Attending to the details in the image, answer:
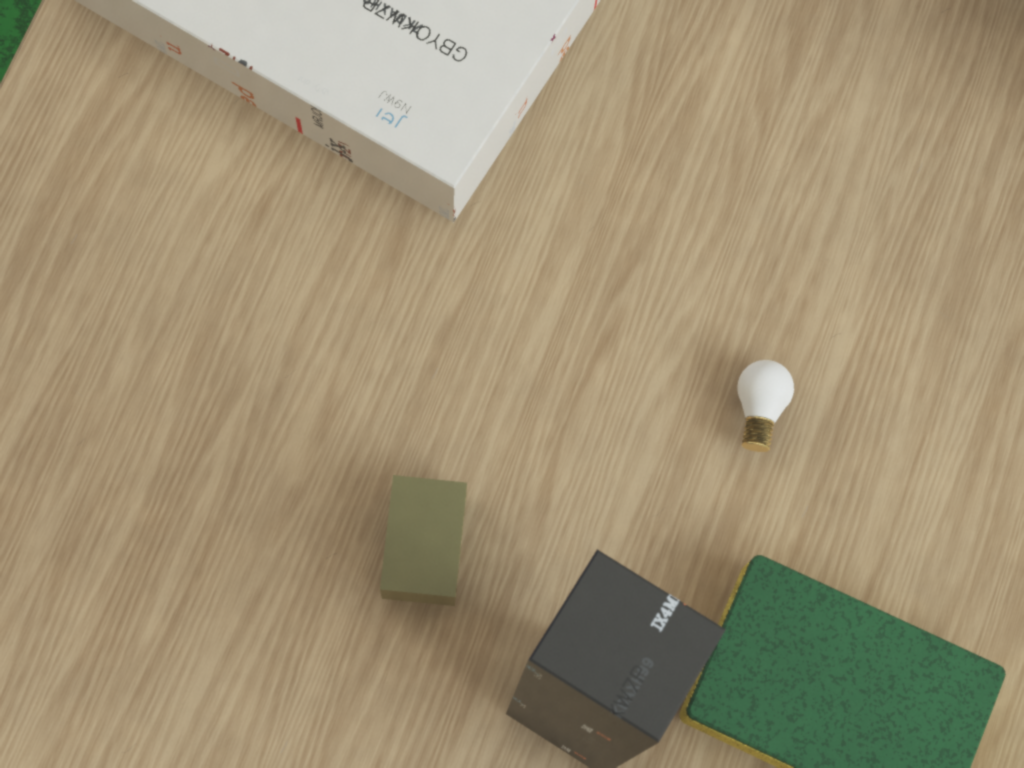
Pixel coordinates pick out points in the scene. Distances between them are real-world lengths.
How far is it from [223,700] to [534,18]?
30.5 centimetres

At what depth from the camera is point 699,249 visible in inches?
29.60

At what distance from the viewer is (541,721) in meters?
0.64

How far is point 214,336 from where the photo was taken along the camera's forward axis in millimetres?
733

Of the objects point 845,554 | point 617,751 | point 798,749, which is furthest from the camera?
point 845,554

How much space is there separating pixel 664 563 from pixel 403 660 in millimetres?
112

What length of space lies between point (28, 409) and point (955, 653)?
1.259ft

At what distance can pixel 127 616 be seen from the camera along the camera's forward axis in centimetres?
70.1

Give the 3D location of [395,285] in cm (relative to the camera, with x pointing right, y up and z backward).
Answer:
(-4.9, 4.2, -74.2)

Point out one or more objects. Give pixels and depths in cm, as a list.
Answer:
- bulb (763, 401): 71.4 cm
- block (423, 540): 68.9 cm

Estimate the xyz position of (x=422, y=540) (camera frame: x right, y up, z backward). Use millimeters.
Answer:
(-35, -61, -689)

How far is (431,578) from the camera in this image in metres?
0.69

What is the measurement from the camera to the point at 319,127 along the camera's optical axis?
2.422 ft

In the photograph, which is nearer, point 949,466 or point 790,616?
point 790,616

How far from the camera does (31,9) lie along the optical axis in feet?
5.21

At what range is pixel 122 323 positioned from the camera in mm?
733

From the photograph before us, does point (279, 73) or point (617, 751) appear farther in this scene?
point (279, 73)

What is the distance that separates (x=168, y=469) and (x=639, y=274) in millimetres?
213
